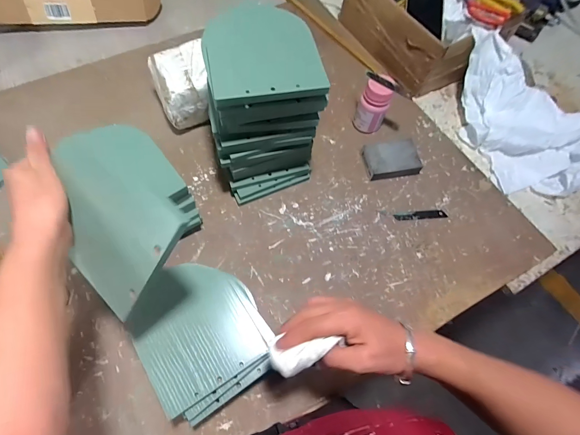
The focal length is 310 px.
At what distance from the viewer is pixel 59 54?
713 millimetres

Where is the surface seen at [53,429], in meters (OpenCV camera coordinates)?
(-0.177, 0.159, 0.210)

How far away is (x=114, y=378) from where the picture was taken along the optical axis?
427 mm

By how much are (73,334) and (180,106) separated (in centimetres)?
42.9

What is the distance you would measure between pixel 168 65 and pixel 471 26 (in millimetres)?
624

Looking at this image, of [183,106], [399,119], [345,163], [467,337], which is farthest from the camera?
[467,337]

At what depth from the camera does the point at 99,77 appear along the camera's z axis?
26.72 inches

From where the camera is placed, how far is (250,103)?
1.367ft

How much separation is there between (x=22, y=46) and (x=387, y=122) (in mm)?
849

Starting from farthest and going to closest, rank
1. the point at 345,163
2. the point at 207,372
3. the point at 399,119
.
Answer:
the point at 399,119, the point at 345,163, the point at 207,372

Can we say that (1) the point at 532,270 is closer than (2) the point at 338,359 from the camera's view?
No

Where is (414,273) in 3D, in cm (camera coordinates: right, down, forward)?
(21.0, 9.8, 53.6)

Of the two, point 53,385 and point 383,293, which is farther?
point 383,293

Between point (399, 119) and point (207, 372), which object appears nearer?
point (207, 372)

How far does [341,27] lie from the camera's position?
0.838 meters

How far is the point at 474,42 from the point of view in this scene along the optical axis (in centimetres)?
69.6

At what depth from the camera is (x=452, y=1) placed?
77.1 cm

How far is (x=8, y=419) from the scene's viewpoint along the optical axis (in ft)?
0.623

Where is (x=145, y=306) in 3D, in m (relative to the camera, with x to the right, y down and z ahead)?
(-0.196, 0.121, 0.398)

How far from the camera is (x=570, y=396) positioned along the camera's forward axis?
0.978 feet

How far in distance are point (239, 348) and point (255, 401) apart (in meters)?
0.103

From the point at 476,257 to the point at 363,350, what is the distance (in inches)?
15.04

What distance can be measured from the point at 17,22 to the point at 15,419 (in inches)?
35.44
